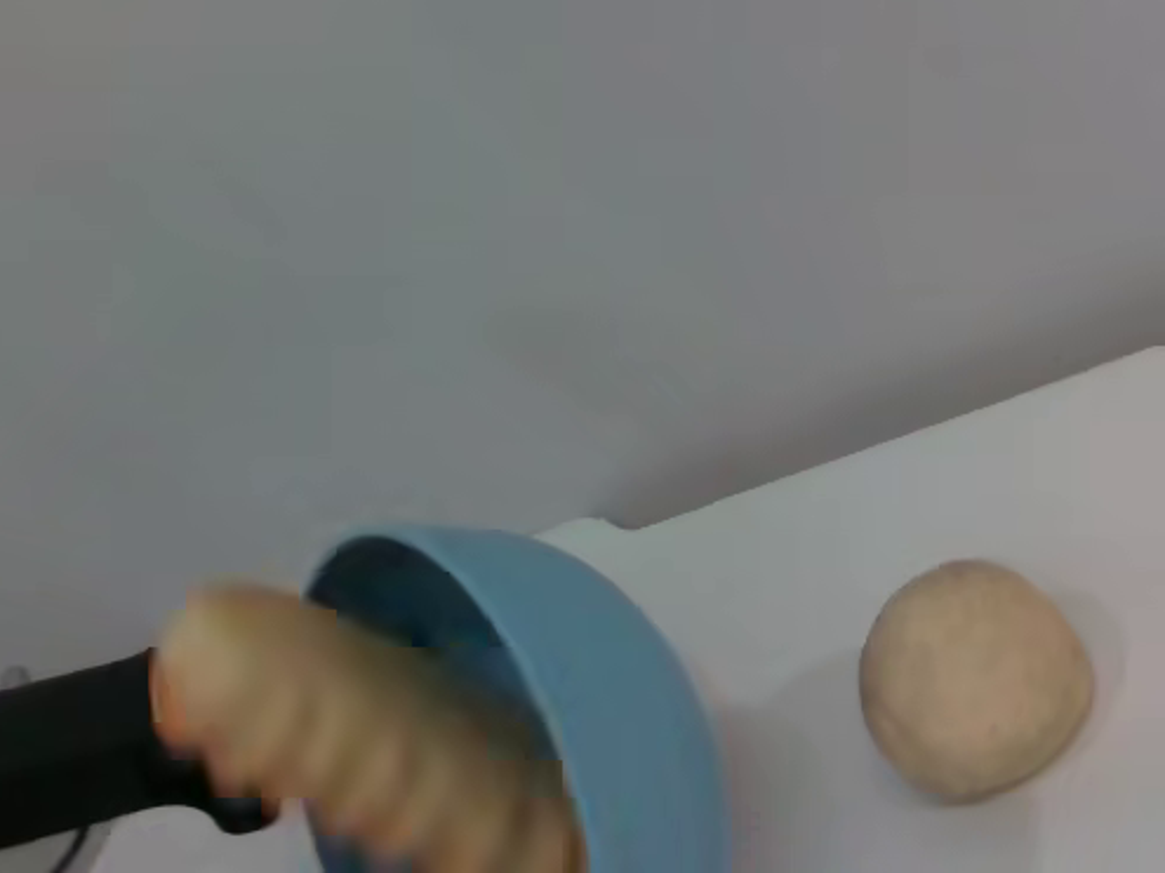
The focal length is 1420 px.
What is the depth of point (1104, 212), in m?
0.46
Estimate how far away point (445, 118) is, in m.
0.53
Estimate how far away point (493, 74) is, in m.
0.51
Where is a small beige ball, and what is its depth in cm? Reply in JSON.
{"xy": [975, 678], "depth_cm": 36.0}
